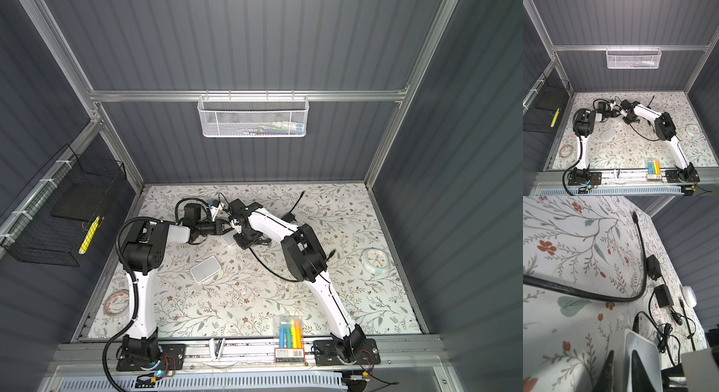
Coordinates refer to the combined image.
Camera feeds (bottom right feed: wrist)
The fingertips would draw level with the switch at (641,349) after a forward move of 1.8 cm.
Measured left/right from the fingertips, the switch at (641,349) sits 2.0 cm to the right.
